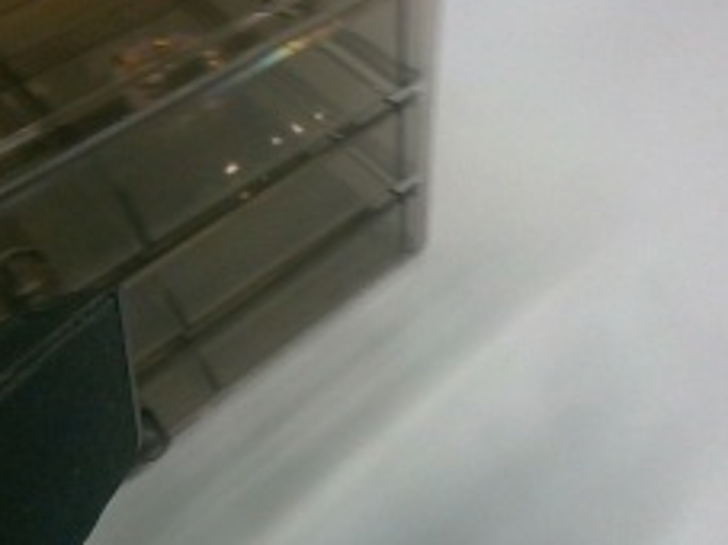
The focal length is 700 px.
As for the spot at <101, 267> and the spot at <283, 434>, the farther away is the spot at <283, 434>.
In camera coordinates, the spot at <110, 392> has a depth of 8.2 cm.
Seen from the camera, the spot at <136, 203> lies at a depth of 14.0 cm.
